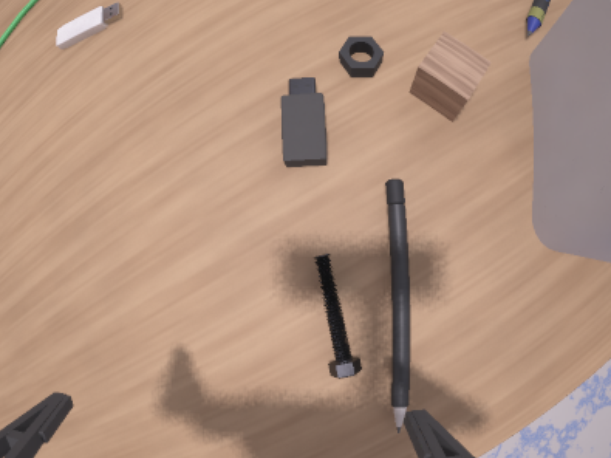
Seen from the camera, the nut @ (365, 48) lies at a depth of 0.177 m.
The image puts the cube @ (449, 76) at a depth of 0.149 m.
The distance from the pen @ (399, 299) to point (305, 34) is 0.143 m.
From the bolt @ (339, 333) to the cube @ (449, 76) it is 0.122 m.
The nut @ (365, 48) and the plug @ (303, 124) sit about 0.056 m from each other.
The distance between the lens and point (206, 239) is 0.178 m.
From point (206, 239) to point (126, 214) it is 0.049 m.
